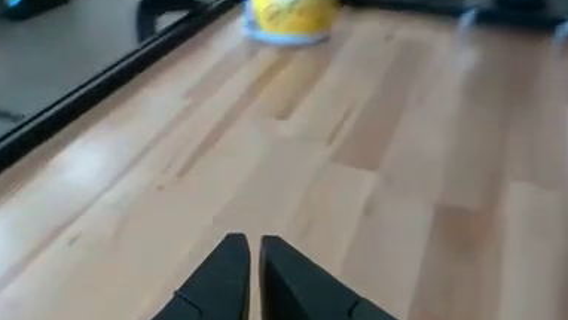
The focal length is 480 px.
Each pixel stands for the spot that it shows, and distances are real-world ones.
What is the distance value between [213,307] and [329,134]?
361 mm

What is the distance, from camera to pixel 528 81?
1.688ft

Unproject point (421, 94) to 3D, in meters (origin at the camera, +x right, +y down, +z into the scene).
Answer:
(0.130, -0.062, 0.489)

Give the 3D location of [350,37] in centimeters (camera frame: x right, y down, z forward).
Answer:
(7.8, -14.7, 60.6)

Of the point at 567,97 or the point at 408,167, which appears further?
the point at 567,97

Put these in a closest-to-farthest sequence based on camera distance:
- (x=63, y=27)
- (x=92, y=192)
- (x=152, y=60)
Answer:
(x=92, y=192), (x=152, y=60), (x=63, y=27)

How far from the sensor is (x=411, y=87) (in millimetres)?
501

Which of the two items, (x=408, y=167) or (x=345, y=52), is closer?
(x=408, y=167)

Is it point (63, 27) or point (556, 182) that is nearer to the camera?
point (556, 182)

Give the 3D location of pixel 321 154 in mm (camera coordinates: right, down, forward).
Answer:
(29, -5, 399)

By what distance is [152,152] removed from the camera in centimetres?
39.7

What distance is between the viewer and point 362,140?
418mm

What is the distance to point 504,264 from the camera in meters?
0.31

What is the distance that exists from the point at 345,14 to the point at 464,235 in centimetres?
42.9

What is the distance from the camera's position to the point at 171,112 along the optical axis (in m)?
0.45

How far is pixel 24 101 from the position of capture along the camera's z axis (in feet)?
7.45

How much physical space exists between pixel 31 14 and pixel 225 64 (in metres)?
3.34

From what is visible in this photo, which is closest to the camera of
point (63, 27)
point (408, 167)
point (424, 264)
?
point (424, 264)

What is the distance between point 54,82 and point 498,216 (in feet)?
8.39

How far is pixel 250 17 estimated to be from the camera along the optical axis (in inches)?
23.25

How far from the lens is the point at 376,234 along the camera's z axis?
1.064 feet

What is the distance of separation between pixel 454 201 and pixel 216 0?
45.3 centimetres

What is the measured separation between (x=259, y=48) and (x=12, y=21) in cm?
335.8
